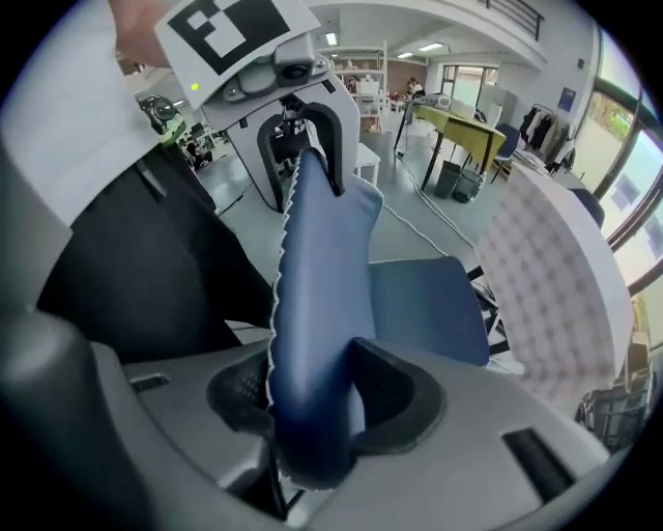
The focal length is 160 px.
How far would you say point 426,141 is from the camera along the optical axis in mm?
2102

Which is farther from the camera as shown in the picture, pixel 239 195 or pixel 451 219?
pixel 239 195

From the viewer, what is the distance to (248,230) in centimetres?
132.2

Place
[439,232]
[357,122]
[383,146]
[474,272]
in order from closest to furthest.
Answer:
[357,122]
[474,272]
[439,232]
[383,146]

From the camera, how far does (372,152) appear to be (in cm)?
97.8

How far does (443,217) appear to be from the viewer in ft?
3.783

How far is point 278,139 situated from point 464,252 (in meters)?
1.761

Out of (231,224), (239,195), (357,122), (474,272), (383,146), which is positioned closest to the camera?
(357,122)

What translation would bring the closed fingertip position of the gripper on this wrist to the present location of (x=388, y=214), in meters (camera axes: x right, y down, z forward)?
(0.497, -0.452, 1.108)

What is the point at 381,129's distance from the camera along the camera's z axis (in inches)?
99.53

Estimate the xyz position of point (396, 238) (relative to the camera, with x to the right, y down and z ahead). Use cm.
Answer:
(48.7, -18.0, 108.5)

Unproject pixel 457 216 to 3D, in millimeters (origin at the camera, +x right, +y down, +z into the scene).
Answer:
(1150, -418, 1150)

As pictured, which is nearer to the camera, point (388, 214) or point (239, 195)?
point (388, 214)

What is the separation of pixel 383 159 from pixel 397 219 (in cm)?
114.9

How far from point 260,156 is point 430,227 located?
1.333m

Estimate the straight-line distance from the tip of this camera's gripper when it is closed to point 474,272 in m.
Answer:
1.023

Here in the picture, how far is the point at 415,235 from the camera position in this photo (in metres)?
1.082

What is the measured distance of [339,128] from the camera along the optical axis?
0.381 ft

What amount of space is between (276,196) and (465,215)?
5.577ft

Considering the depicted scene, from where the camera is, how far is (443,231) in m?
1.079

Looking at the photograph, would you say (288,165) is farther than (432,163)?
Yes

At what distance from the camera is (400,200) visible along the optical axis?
128.8cm

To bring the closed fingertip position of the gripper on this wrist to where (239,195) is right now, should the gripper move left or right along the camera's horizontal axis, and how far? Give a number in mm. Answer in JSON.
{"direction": "left", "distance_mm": 1094}

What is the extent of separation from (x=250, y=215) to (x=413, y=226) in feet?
4.916

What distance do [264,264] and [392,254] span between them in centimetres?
91.2

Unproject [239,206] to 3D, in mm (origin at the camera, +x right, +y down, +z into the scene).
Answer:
(-993, -617, 1544)
